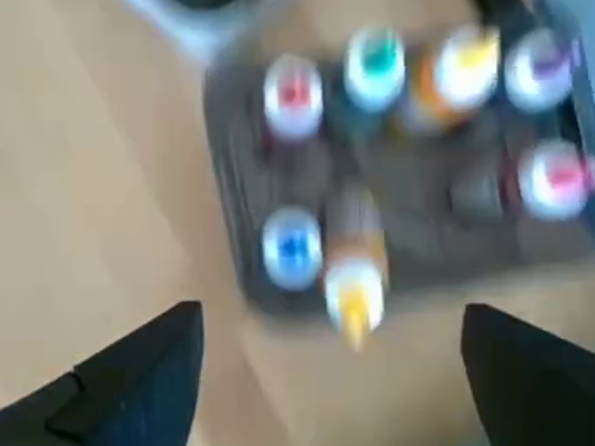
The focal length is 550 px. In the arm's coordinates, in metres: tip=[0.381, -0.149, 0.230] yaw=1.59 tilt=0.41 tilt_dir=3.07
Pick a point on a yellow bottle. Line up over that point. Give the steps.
Yellow bottle: pixel (356, 278)
Going straight down, the gripper lands at: (296, 289)
Error right in the picture ≈ 0.027 m
Error up in the picture ≈ 0.005 m
Picture right, in the arm's axes = (cos(yaw), sin(yaw)) = (cos(1.59), sin(1.59)) = (-0.019, 1.000)
Picture up, in the arm's axes = (-sin(yaw), cos(yaw)) = (-1.000, -0.019)
Move = error right × picture right + error up × picture up = 0.027 × (-0.019, 1.000) + 0.005 × (-1.000, -0.019) = (-0.006, 0.027) m
New position = tip + move = (0.381, -0.149) + (-0.006, 0.027) = (0.375, -0.122) m
Distance to move = √((-0.006)² + 0.027²) = 0.028 m
Lined up already (within 0.02 m)? 0.028 ≥ 0.02, so no
